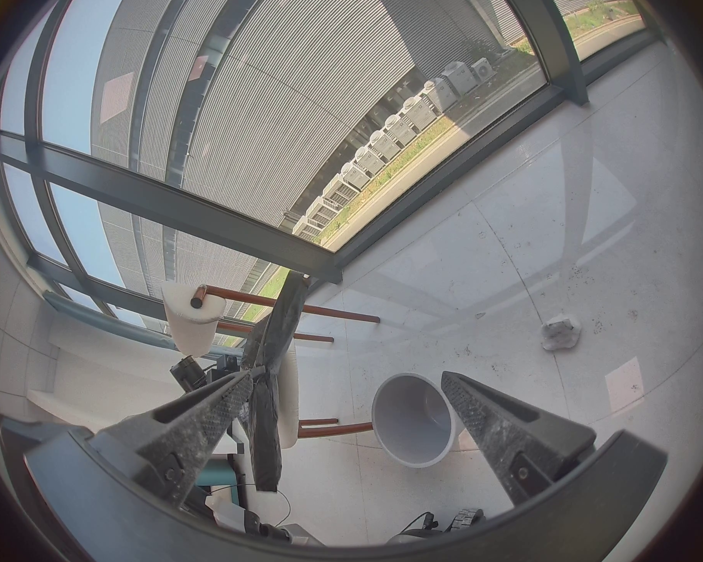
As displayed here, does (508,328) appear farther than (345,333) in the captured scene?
No

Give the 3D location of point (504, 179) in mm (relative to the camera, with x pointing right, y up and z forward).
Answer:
(553, 361, 564)

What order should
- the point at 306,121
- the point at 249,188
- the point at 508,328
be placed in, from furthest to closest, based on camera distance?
the point at 249,188
the point at 306,121
the point at 508,328

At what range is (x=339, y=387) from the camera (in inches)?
36.61

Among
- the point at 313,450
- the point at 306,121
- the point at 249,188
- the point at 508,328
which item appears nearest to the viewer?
the point at 508,328

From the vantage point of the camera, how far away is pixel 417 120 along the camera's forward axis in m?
0.609

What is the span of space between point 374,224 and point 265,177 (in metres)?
0.547

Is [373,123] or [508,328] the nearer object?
[508,328]

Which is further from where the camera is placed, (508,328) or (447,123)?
(447,123)

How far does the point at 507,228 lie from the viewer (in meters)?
0.537

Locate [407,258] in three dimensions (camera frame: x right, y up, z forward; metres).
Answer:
(0.239, 0.096, 0.838)

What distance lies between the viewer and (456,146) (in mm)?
668

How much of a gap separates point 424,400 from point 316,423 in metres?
0.518

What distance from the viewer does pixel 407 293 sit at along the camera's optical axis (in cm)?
79.3

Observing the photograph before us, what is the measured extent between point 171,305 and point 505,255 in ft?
2.997

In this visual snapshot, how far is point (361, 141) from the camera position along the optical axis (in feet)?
2.217

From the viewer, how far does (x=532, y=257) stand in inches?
18.16

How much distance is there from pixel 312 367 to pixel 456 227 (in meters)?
1.075

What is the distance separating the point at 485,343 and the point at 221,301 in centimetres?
76.0

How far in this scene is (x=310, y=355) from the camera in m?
1.204

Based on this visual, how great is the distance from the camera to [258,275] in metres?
1.238

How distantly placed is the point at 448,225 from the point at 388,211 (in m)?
0.303

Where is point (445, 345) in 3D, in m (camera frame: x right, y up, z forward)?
(0.310, -0.214, 0.613)
